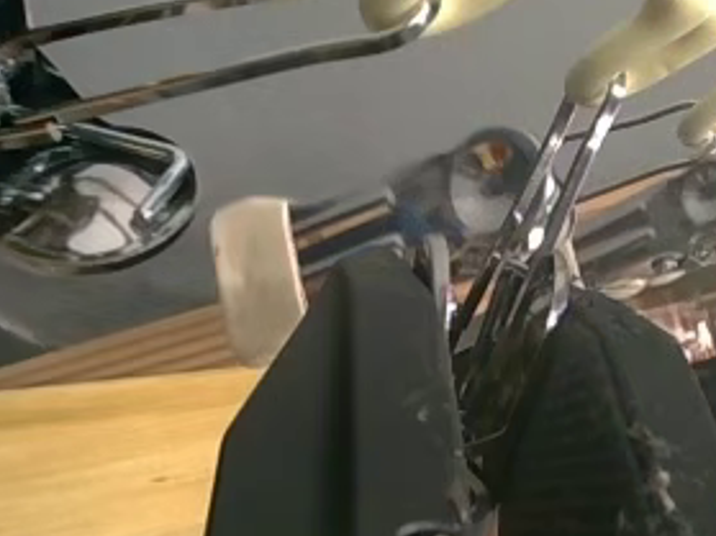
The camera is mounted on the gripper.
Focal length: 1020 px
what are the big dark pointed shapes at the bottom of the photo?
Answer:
they're the fingers of the gripper.
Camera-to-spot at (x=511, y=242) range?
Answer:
Somewhere near 0.094 m.
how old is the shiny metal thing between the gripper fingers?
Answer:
can't tell from the photo
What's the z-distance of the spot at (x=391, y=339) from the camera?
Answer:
The depth is 0.076 m.
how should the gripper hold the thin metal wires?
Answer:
gently, so they don't bend
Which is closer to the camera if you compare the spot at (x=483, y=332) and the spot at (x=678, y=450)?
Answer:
Closer: the spot at (x=678, y=450)
